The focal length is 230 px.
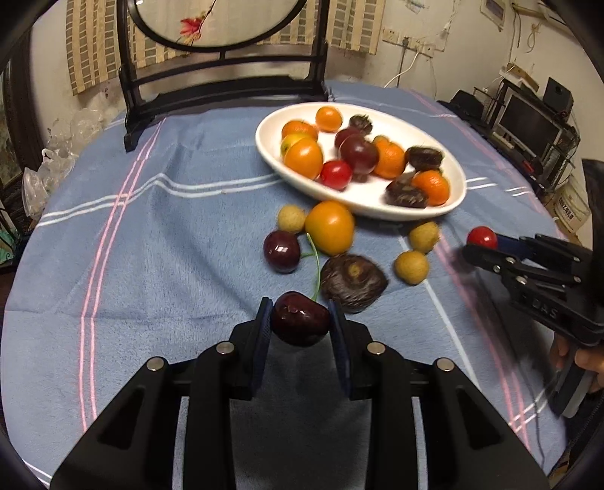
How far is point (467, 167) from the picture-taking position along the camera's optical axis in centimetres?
29.5

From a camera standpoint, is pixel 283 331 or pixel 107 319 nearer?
pixel 283 331

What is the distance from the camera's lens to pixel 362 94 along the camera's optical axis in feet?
1.558

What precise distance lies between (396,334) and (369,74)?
4.042 ft

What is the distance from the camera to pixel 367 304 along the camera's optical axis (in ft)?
0.476

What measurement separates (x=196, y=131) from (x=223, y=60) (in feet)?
0.455

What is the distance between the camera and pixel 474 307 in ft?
0.511

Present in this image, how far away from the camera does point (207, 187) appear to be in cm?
22.0

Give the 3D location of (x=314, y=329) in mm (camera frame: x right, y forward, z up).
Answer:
(7, 102, -38)

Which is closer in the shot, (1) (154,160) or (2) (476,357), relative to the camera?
(2) (476,357)

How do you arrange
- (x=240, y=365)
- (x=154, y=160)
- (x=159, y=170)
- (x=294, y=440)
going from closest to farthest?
1. (x=240, y=365)
2. (x=294, y=440)
3. (x=159, y=170)
4. (x=154, y=160)

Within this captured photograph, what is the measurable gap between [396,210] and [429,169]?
83 millimetres

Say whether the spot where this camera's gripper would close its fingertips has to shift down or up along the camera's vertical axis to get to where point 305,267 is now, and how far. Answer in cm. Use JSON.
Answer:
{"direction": "up", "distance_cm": 2.0}

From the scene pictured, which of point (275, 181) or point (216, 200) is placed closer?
point (216, 200)

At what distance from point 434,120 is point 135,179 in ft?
2.005

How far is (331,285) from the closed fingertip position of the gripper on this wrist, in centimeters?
2.6

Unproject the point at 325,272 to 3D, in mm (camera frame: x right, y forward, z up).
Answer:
(17, 148, -16)

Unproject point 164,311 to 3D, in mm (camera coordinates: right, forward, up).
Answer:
(-93, 136, -44)

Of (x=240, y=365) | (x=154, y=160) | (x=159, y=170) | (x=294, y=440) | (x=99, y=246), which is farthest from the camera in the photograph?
(x=154, y=160)

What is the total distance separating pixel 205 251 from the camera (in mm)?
172

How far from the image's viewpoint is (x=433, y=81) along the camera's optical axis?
0.908 metres

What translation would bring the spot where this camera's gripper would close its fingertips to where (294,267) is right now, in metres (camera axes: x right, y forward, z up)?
(-0.003, 0.032, 0.021)

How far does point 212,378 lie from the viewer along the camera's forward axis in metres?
0.059

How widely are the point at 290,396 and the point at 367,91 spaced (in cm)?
66.2

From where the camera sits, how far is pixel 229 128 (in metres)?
0.306

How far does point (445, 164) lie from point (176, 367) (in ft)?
1.118

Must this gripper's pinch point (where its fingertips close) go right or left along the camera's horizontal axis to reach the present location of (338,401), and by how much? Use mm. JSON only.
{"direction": "right", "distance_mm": 24}
